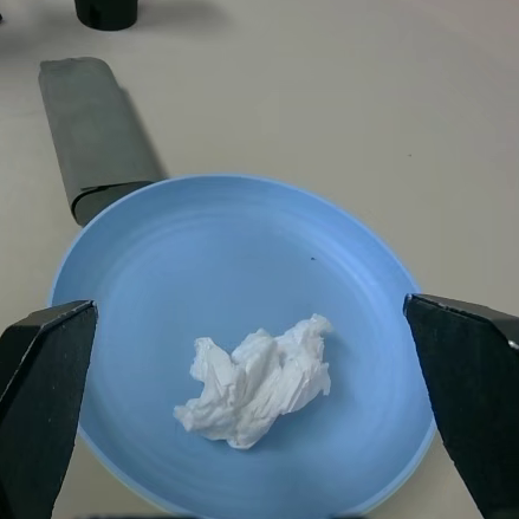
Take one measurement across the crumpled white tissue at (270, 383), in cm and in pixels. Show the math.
Actual span: about 6.2 cm
Edge pixels: (187, 401), (327, 371)
Apparent span = sqrt((327 - 187)^2 + (401 - 371)^2) = 143 px
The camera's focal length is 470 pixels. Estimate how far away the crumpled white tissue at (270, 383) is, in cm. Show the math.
Depth = focal length * actual span / apparent span = 470 * 6.2 / 143 = 20.4 cm
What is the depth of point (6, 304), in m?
0.250
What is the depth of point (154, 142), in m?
0.347
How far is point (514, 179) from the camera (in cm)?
35.6
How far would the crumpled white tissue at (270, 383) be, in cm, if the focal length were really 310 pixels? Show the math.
Depth = focal length * actual span / apparent span = 310 * 6.2 / 143 = 13.4 cm
